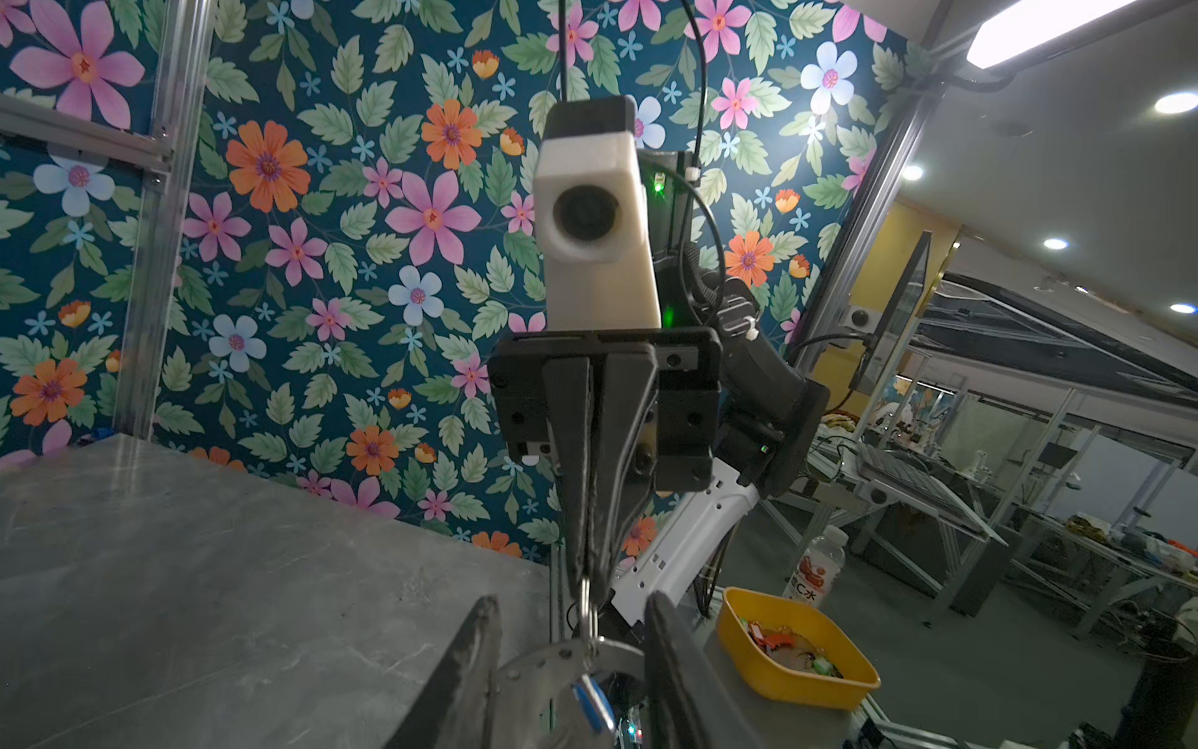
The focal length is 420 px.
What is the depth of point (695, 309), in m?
0.275
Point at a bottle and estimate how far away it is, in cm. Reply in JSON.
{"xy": [808, 586], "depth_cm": 82.3}
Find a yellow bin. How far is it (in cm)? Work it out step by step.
Location: (784, 685)
Opposite edges: (718, 635), (876, 671)
Size in the image = √((876 − 718)² + (671 − 635)²) = 162 px
Real size ≈ 26.0 cm
Depth = focal length × real size ÷ size in the image = 420 × 26.0 ÷ 162 = 67.4 cm
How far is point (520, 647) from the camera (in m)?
0.559
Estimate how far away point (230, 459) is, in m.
0.724
